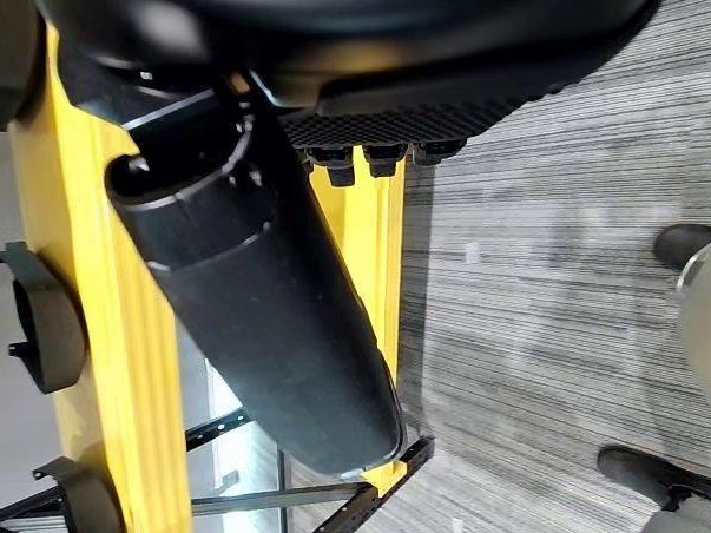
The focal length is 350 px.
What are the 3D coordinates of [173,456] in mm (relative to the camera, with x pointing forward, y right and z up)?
(366, -191, -200)

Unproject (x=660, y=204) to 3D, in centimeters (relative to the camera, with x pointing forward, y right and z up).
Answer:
(50.8, 42.9, 8.7)

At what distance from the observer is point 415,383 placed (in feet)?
2.664

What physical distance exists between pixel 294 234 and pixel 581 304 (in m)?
0.647

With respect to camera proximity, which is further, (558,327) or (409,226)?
(409,226)

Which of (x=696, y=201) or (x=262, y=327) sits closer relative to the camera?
(x=262, y=327)

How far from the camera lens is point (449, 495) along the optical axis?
0.783m

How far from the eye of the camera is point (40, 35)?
34.4 cm

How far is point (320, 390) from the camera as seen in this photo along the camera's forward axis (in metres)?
0.081

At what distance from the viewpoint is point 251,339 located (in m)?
0.071

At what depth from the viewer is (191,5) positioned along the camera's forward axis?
0.044 metres

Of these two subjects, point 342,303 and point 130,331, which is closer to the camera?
point 342,303

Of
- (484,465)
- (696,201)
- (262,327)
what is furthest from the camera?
(484,465)

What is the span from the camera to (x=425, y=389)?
797mm

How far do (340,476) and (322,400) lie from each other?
3.2 centimetres

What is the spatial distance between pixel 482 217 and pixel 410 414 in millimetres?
479

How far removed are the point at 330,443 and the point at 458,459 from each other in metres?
0.798

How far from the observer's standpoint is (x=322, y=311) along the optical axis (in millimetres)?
74

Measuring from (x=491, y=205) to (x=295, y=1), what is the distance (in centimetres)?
67.3

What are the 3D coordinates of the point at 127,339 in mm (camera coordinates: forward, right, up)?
(323, -210, -67)

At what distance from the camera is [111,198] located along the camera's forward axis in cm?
6.0

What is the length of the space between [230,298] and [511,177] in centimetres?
65.9

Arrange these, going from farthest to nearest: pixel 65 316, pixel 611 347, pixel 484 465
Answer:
1. pixel 484 465
2. pixel 611 347
3. pixel 65 316
